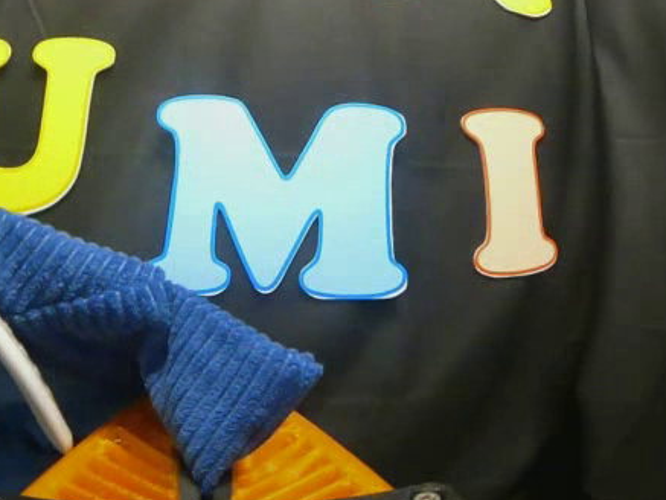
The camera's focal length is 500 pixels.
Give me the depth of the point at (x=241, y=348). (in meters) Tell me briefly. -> Looks like 0.114 metres.
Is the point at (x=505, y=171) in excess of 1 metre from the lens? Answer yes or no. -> no
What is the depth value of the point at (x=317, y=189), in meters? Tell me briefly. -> I'd say 0.708 metres.
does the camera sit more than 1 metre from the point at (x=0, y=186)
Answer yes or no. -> no
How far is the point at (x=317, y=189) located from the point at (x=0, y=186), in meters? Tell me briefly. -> I'd say 0.508 metres.
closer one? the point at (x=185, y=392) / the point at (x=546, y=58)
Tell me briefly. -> The point at (x=185, y=392) is closer.
